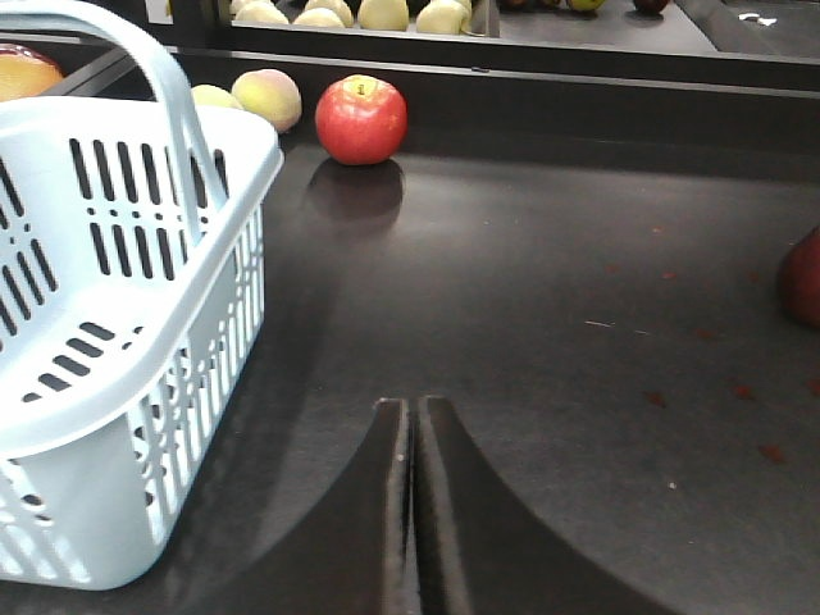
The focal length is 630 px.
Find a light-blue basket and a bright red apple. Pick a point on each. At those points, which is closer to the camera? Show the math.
Light-blue basket: pixel (250, 180), depth: about 35.5 cm
Bright red apple: pixel (361, 118), depth: about 65.9 cm
Depths: 35.5 < 65.9
Closer to the camera: light-blue basket
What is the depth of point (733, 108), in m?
0.750
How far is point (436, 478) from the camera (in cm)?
8.7
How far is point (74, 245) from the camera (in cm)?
47.7
